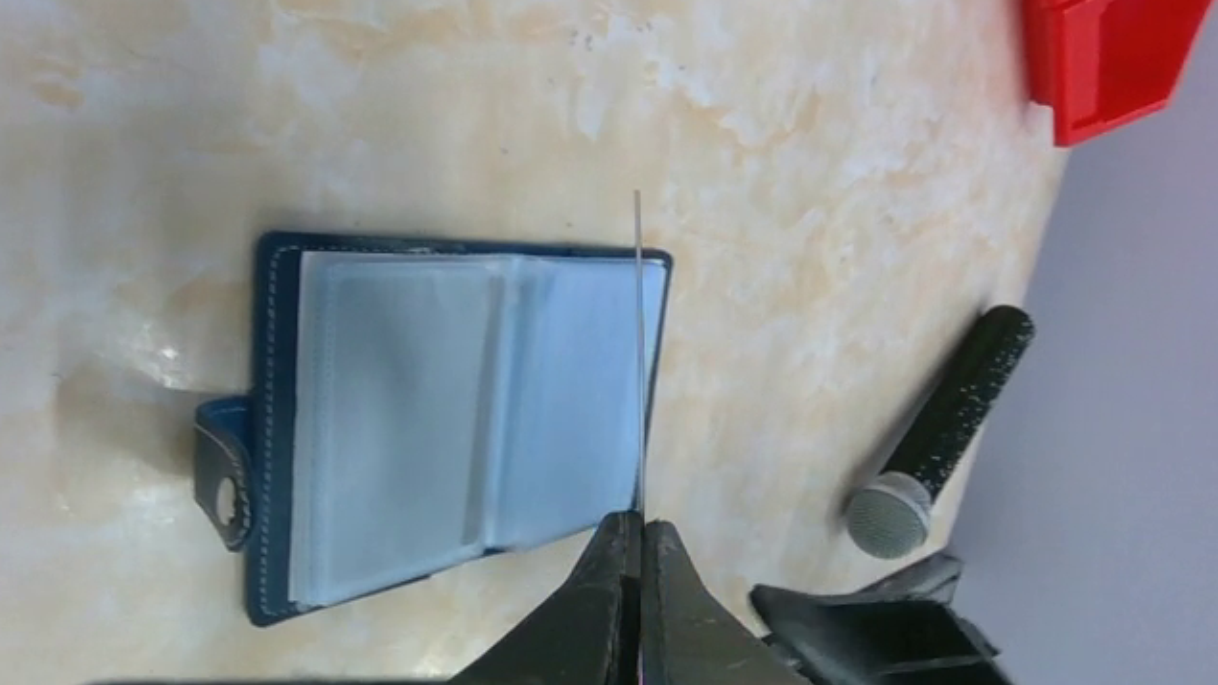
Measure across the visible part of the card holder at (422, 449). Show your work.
Real size ≈ 10.0 cm
Edges: (422, 576), (438, 241)
Apparent size = √((438 - 422)² + (576 - 241)²) = 335 px
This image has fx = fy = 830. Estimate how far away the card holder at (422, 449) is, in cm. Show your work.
Depth = focal length · real size / apparent size = 830 · 10.0 / 335 = 24.8 cm
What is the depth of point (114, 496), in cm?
18.5
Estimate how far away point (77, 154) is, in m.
0.16
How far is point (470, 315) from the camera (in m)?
0.24
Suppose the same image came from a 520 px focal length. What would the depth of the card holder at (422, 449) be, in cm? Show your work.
Depth = focal length · real size / apparent size = 520 · 10.0 / 335 = 15.5 cm
